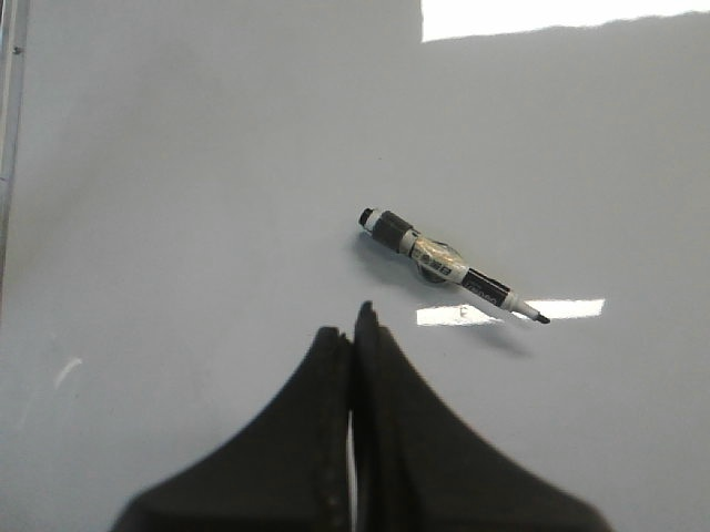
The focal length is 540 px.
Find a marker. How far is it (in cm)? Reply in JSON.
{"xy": [449, 265], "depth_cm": 35.4}
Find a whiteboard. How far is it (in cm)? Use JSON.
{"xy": [179, 166], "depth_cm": 40.7}
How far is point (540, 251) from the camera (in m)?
0.38
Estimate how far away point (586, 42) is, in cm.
41.3
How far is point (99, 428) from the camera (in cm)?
36.8
